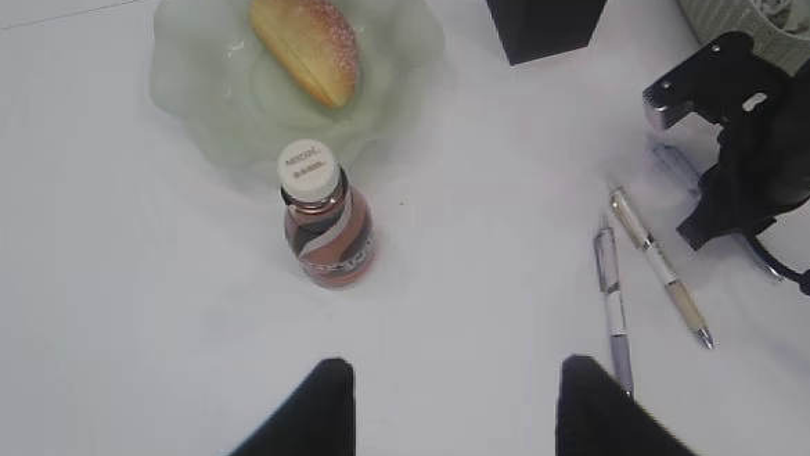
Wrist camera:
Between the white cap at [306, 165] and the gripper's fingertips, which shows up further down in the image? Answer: The gripper's fingertips are further down in the image.
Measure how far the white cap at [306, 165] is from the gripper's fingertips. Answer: 26.4 cm, roughly.
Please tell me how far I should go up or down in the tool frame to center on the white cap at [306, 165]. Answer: The gripper should go 2.8 cm down.
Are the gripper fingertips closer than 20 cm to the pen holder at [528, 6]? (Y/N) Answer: N.
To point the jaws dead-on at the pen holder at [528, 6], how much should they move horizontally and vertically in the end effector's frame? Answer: Move 5.7 cm right and 4.4 cm up.
